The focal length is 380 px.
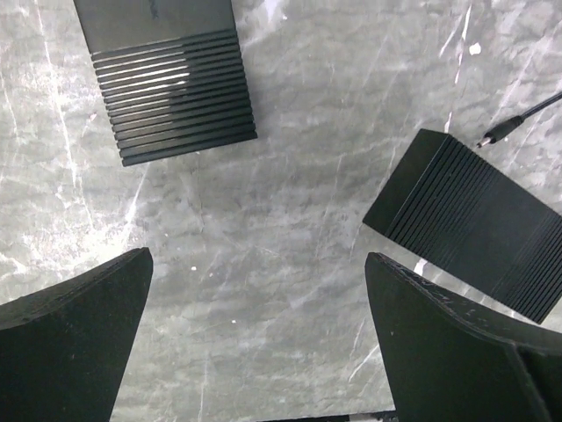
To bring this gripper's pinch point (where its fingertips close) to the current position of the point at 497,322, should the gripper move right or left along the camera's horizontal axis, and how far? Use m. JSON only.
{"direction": "right", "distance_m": 0.056}

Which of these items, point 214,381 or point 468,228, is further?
point 214,381

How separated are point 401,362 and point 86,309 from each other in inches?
3.48

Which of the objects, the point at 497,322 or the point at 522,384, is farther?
the point at 497,322

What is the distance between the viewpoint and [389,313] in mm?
120

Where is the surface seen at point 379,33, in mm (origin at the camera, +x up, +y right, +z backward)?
(97, 54, -210)

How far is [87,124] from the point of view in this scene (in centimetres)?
19.2

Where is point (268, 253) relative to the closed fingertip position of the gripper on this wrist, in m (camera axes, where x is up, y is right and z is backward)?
(-0.008, 0.002, -0.082)

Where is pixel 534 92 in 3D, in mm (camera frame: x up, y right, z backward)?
(74, 158, -238)

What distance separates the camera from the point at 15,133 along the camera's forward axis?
0.186 meters

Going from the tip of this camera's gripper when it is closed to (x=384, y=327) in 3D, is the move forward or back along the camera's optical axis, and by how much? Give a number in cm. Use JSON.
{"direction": "back", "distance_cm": 2.4}

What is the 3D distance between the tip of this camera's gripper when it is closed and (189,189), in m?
0.081

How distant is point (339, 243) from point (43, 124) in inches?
6.98

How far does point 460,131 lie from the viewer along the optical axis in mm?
235

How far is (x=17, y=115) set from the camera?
7.26 inches

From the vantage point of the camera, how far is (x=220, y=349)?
24.3cm

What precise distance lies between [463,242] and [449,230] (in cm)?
1.3

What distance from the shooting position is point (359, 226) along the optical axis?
239 mm

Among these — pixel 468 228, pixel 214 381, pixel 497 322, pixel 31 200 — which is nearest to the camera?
pixel 497 322

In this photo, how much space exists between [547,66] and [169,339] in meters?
0.288

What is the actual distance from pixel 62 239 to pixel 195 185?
0.078 metres

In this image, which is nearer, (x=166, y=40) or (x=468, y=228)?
(x=166, y=40)

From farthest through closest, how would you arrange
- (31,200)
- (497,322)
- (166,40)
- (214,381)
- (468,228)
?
(214,381) → (468,228) → (31,200) → (166,40) → (497,322)

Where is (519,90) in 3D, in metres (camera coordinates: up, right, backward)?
(0.074, 0.147, -0.236)

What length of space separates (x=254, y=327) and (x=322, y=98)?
147 millimetres

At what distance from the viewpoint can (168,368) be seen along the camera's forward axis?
239mm

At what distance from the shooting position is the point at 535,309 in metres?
0.249
